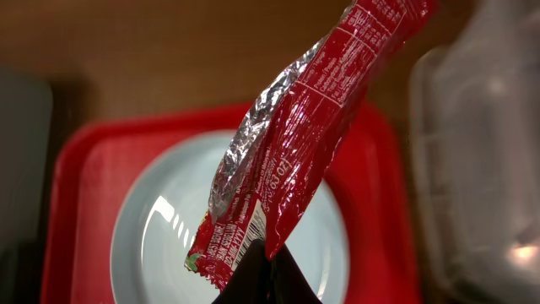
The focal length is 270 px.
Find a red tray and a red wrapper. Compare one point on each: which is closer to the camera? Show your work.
Red tray: at (107, 154), depth: about 26.1 cm
Red wrapper: at (314, 114), depth: about 7.7 cm
Compare the depths: 7.7 < 26.1
Answer: red wrapper
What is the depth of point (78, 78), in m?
0.288
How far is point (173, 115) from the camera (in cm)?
24.3
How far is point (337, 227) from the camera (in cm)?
18.8
